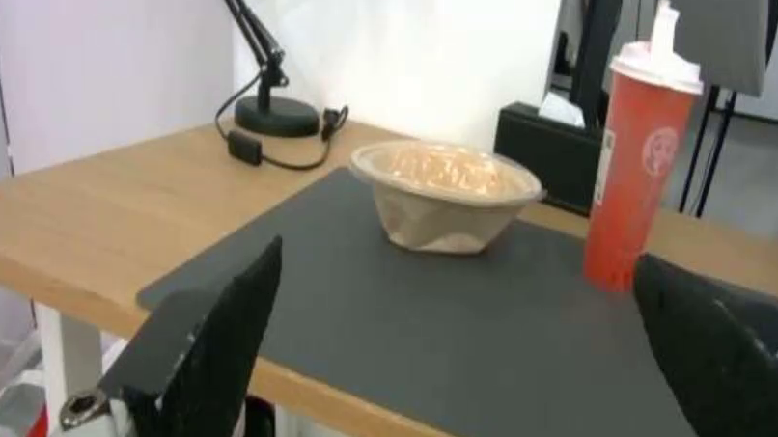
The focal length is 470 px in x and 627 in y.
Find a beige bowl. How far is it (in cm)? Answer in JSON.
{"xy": [448, 198], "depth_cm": 44.6}
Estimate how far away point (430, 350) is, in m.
0.37
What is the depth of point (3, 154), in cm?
85.7
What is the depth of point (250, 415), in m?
1.23
